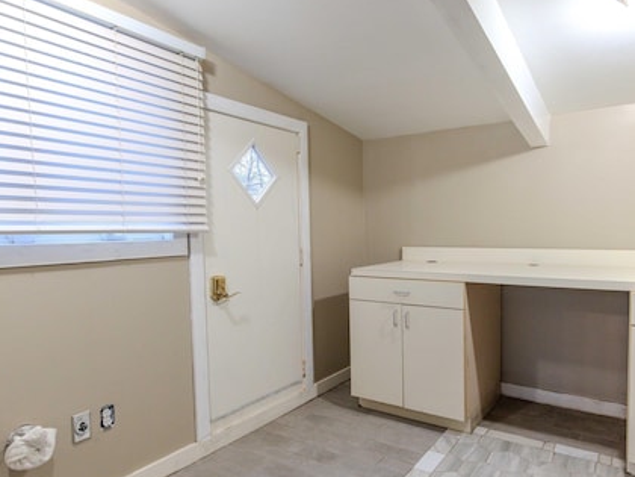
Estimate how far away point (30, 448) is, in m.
1.590
